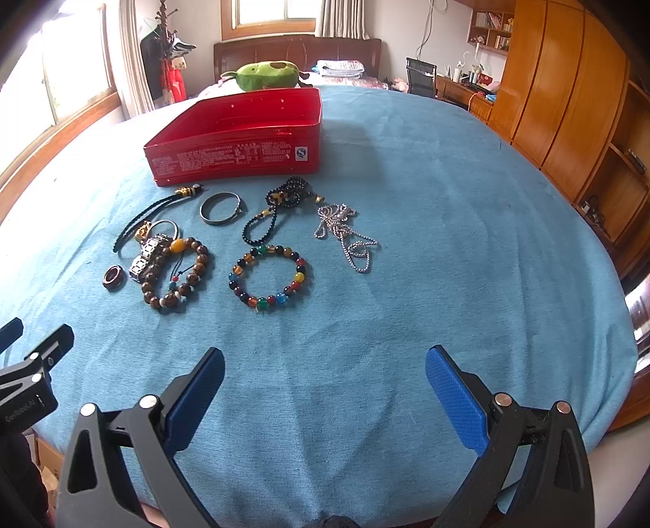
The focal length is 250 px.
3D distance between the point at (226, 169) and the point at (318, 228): 17.1 cm
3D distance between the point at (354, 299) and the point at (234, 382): 11.7 cm
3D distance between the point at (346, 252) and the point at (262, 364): 12.6 cm
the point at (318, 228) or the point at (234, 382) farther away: the point at (318, 228)
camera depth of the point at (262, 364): 17.2 cm
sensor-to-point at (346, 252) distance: 23.4 cm
